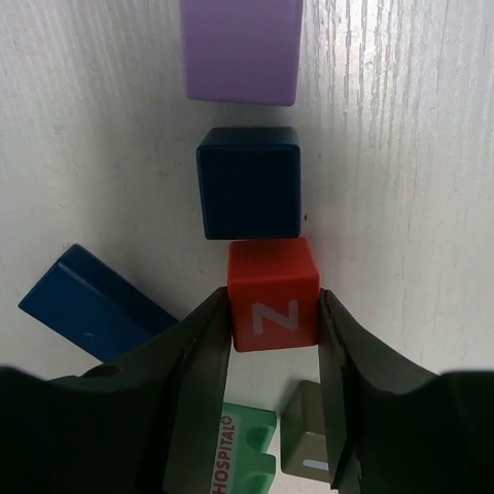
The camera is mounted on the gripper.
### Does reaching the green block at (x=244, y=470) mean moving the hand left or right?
left

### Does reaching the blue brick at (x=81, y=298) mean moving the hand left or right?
left

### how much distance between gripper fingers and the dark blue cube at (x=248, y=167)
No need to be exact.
2 in

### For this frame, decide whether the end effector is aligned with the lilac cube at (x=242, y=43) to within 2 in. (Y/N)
N

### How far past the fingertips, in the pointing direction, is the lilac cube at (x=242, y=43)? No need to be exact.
1 in

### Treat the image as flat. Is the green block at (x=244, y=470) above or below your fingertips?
below

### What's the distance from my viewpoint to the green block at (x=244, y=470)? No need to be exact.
7 in

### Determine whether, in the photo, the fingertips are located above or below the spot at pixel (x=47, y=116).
below

